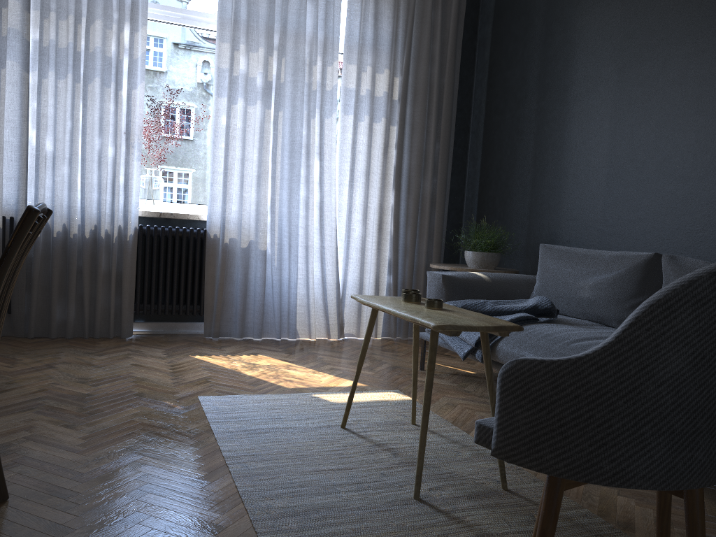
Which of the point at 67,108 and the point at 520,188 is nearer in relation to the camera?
the point at 67,108

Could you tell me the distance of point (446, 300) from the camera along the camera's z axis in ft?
11.6

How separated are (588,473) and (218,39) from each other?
3755 millimetres

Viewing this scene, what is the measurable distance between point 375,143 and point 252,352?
5.79 ft

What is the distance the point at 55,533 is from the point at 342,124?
11.3 feet

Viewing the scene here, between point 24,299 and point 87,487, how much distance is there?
240 centimetres

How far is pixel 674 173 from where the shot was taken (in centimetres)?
315

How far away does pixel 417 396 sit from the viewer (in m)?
3.08

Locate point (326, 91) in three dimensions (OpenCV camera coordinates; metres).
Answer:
(-0.22, -1.30, 4.32)

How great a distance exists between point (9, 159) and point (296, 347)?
6.88 feet

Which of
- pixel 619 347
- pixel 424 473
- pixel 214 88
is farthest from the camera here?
pixel 214 88

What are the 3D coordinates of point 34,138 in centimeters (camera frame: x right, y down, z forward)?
(-196, -85, 375)

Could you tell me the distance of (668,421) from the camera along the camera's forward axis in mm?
1145

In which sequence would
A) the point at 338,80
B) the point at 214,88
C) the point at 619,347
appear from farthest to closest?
the point at 338,80 → the point at 214,88 → the point at 619,347

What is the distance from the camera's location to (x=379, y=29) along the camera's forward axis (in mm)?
4426

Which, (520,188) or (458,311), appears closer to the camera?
(458,311)

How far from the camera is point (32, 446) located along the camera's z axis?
2100 millimetres

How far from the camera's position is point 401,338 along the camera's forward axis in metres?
4.77

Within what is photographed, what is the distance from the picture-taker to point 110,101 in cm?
385

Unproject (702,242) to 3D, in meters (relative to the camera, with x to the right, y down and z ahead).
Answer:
(1.66, -0.17, 2.99)

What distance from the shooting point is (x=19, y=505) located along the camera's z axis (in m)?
1.68

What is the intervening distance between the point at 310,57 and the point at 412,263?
1.64m

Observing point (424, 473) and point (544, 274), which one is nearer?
point (424, 473)
